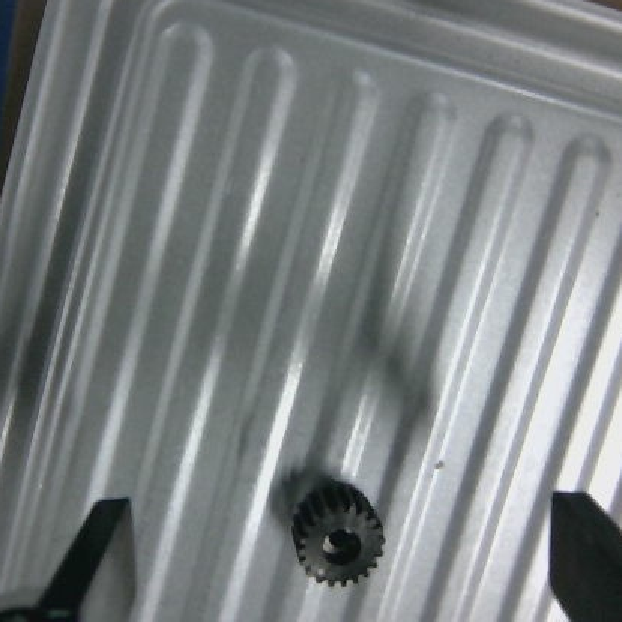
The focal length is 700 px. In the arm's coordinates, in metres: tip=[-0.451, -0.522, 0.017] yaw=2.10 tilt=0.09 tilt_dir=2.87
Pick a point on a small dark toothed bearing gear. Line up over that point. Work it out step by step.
Small dark toothed bearing gear: pixel (337, 531)
Spot straight below the gripper: (330, 493)
Offset right in the image ~ 0.001 m
Offset up in the image ~ -0.010 m
Image right, in the arm's axes = (cos(yaw), sin(yaw)) = (cos(2.10), sin(2.10)) = (-0.505, 0.863)
Image up, in the arm's axes = (-sin(yaw), cos(yaw)) = (-0.863, -0.505)
Move = offset right * image right + offset up * image up = 0.001 * (-0.505, 0.863) + (-0.010) * (-0.863, -0.505) = (0.008, 0.006) m
Target = tip + move = (-0.451, -0.522) + (0.008, 0.006) = (-0.443, -0.516) m
Length of the move = sqrt(0.008**2 + 0.006**2) = 0.010 m
Lined up to begin with (within 0.02 m)? 0.010 < 0.02, so yes
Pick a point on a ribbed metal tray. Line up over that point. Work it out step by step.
Ribbed metal tray: pixel (377, 215)
Spot straight below the gripper: (330, 493)
Offset right in the image ~ 0.014 m
Offset up in the image ~ 0.067 m
Image right, in the arm's axes = (cos(yaw), sin(yaw)) = (cos(2.10), sin(2.10)) = (-0.505, 0.863)
Image up, in the arm's axes = (-sin(yaw), cos(yaw)) = (-0.863, -0.505)
Move = offset right * image right + offset up * image up = 0.014 * (-0.505, 0.863) + 0.067 * (-0.863, -0.505) = (-0.065, -0.022) m
Target = tip + move = (-0.451, -0.522) + (-0.065, -0.022) = (-0.516, -0.544) m
Length of the move = sqrt((-0.065)**2 + (-0.022)**2) = 0.069 m
Lined up to begin with (within 0.02 m)? 0.069 >= 0.02, so no
